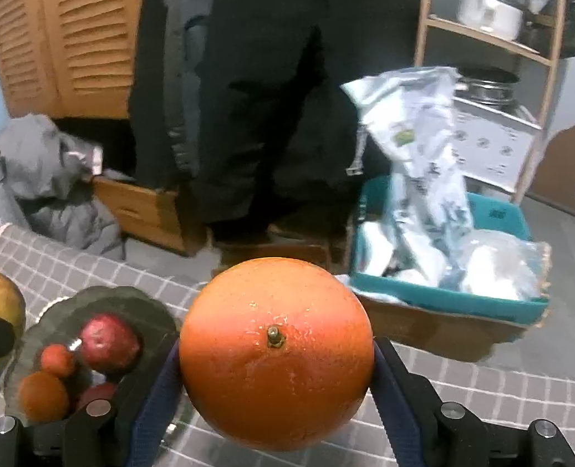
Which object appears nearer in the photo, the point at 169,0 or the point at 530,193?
the point at 169,0

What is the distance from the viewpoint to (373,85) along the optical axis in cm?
43.9

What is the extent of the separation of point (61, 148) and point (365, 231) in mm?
797

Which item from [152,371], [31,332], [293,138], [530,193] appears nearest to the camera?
[152,371]

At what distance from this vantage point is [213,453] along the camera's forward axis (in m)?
0.265

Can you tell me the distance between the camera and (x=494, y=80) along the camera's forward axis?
24.97 inches

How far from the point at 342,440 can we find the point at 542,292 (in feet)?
1.287

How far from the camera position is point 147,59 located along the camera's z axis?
0.538m

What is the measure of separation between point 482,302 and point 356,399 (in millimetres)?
464

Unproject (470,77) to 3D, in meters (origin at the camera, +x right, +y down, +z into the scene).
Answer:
(0.426, -0.369, 0.657)

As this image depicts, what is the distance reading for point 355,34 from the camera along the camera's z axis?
1.551ft

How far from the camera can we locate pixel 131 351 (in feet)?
1.110

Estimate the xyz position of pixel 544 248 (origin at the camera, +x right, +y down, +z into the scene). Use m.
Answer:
(0.389, 0.015, 0.410)

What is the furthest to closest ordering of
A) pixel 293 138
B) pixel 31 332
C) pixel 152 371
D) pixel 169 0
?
pixel 293 138 → pixel 169 0 → pixel 31 332 → pixel 152 371

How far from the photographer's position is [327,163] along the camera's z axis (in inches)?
23.38

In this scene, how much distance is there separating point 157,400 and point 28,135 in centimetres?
92.5

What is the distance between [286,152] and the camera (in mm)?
640

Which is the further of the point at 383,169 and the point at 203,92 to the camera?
the point at 383,169

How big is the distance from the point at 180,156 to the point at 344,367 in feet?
2.017

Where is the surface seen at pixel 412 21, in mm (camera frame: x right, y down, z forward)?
(278, -471, 614)

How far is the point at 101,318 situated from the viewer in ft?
1.094

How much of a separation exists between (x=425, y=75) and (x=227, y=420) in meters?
0.543

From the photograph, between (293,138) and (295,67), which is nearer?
(295,67)
